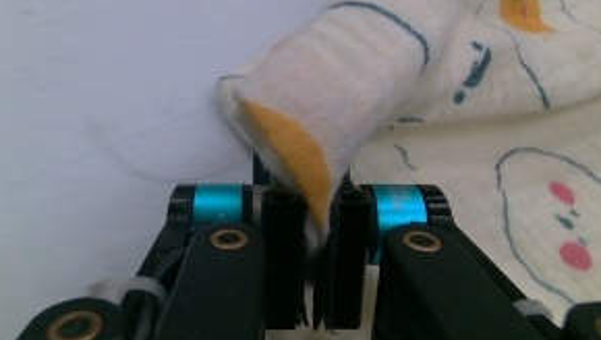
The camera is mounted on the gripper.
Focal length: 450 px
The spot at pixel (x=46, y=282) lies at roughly 4.3 in from the camera.
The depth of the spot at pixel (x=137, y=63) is 6.0 in.
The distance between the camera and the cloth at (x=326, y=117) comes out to 4.0 in.
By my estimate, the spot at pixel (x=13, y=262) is 4.3 in from the camera.
